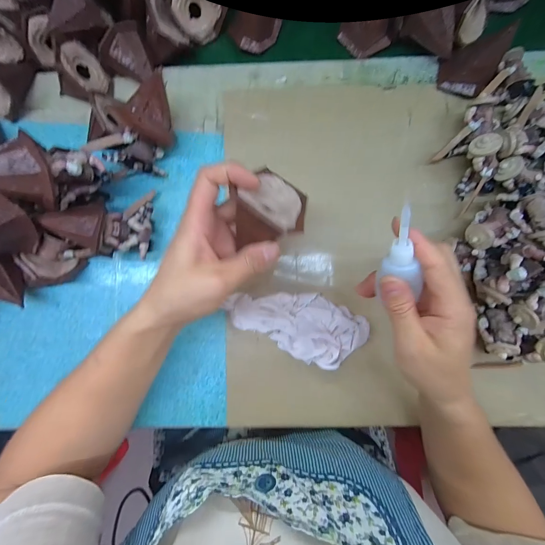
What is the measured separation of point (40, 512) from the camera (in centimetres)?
18.5

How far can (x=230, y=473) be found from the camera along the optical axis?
227 mm

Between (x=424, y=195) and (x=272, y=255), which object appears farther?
(x=424, y=195)

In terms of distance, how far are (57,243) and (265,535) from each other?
12.91 inches

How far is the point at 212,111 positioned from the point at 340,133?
0.160m

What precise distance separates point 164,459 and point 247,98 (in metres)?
0.535

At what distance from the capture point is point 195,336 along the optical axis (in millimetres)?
324

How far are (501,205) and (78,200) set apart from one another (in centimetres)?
45.5

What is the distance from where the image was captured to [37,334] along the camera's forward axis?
0.330m

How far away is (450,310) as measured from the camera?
19.1 cm

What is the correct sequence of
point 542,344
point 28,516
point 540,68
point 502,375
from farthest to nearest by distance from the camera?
point 540,68
point 502,375
point 542,344
point 28,516

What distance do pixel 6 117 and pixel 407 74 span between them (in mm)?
503

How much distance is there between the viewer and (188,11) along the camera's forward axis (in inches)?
12.85

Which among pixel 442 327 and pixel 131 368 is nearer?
pixel 442 327

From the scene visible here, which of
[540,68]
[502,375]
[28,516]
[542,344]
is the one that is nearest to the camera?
[28,516]

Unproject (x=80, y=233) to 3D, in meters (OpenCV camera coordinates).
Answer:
(-0.191, -0.039, 0.270)

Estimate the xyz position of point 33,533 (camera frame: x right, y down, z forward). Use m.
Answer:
(-0.154, 0.168, 0.174)

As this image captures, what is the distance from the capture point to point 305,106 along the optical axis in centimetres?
33.4

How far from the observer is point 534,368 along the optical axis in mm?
307

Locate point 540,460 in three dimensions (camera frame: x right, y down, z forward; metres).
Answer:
(0.477, 0.335, 0.484)

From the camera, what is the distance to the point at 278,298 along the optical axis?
305 mm

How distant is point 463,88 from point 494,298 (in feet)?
0.815

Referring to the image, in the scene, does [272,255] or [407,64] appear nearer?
[272,255]
